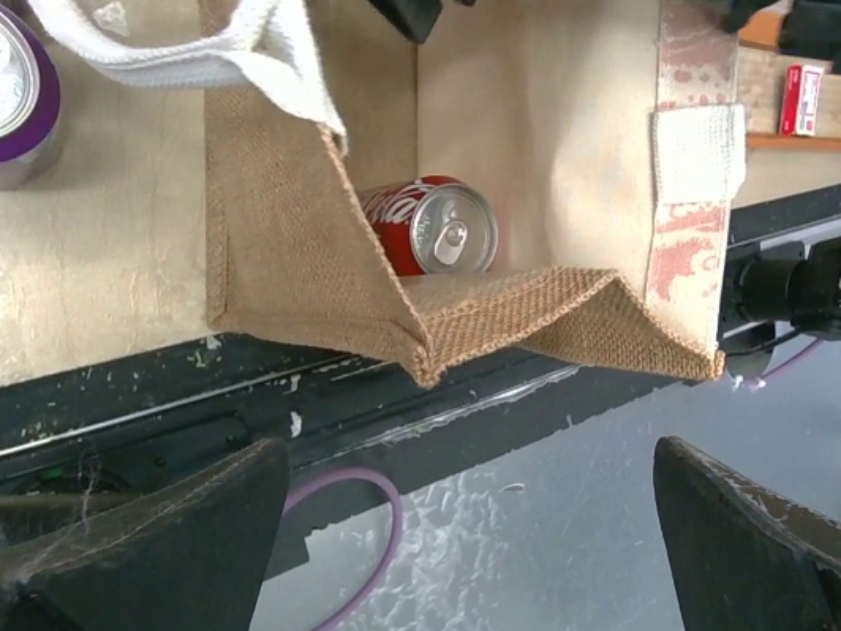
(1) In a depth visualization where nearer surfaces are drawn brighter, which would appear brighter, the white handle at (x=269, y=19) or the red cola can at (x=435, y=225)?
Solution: The white handle.
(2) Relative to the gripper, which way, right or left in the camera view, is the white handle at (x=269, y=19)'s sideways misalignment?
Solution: Left.
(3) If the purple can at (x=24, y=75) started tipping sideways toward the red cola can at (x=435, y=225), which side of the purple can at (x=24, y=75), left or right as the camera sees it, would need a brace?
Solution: Right.
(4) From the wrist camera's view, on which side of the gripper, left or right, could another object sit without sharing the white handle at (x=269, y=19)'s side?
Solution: Right.
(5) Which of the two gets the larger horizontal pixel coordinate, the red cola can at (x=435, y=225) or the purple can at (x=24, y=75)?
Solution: The red cola can.
